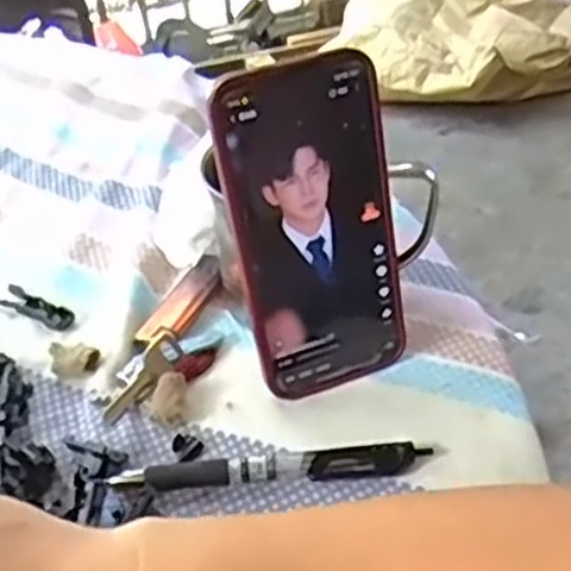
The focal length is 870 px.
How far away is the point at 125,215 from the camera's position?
0.563 metres

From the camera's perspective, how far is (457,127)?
2.322m

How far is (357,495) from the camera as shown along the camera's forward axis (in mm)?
388

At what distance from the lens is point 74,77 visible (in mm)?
756

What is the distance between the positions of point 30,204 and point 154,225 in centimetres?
10.7

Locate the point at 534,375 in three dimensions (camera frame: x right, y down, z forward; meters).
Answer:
(0.453, 0.163, 1.569)

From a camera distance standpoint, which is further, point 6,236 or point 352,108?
point 6,236

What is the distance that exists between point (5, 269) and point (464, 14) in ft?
6.983

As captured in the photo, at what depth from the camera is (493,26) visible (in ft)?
7.593

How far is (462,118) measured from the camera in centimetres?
232.1

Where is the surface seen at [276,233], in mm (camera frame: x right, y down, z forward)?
(-4, -24, 400)

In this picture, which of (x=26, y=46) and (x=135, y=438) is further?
(x=26, y=46)

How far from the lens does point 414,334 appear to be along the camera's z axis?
0.468m

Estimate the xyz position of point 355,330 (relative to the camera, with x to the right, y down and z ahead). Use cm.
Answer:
(3.5, 2.2, 43.7)

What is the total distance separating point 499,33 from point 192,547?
84.32 inches

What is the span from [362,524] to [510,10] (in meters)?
2.341

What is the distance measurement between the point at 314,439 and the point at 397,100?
6.618ft

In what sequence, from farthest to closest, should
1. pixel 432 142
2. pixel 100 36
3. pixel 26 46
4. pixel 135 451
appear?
pixel 100 36 > pixel 432 142 > pixel 26 46 > pixel 135 451

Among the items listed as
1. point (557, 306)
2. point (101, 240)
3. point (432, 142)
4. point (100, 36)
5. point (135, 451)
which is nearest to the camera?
point (135, 451)

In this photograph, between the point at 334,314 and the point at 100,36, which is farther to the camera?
the point at 100,36

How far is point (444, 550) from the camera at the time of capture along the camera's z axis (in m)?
0.283

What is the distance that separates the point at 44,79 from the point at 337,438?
1.597ft

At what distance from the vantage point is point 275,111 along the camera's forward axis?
379mm
